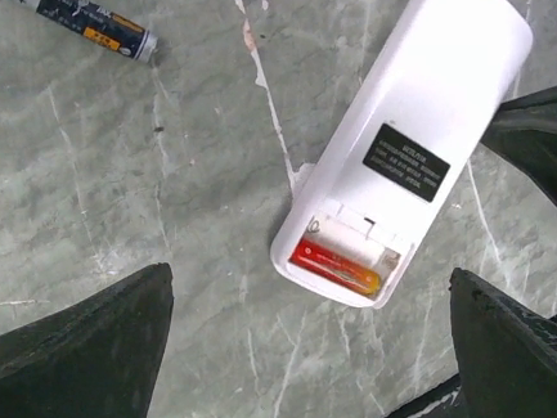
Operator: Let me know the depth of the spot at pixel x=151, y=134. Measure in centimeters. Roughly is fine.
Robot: 19
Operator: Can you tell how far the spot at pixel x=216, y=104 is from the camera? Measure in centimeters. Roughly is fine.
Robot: 19
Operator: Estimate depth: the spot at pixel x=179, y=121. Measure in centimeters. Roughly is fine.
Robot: 19
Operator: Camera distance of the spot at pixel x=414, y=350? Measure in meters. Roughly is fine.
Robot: 0.26
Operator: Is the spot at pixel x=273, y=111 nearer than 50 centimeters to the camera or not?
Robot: yes
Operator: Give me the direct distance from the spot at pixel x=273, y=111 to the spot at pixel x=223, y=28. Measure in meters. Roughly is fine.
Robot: 0.03
